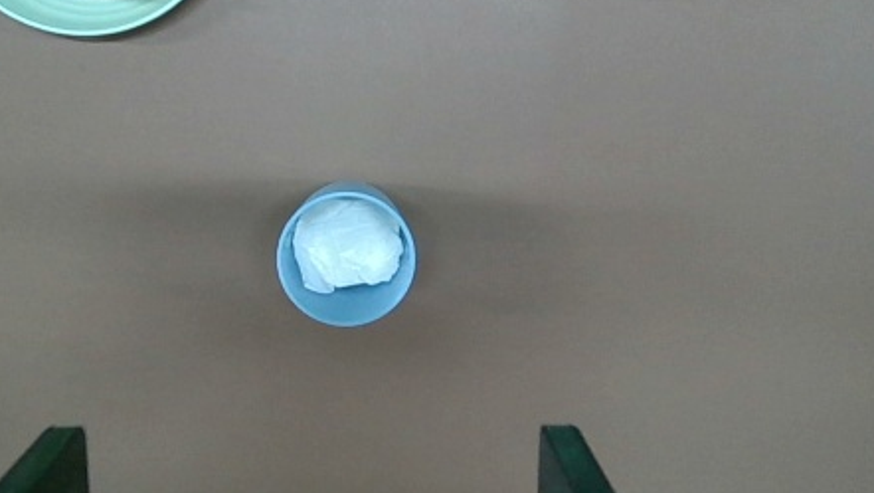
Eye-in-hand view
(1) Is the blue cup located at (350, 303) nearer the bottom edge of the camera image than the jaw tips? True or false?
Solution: False.
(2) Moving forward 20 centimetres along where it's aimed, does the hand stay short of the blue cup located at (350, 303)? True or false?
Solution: true
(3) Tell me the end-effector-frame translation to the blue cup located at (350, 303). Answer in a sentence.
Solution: It's 0.1 inches to the right, 2.3 inches down and 12.0 inches forward.
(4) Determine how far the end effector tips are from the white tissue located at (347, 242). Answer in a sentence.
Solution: The Euclidean distance from the gripper fingertips to the white tissue located at (347, 242) is 12.4 inches.
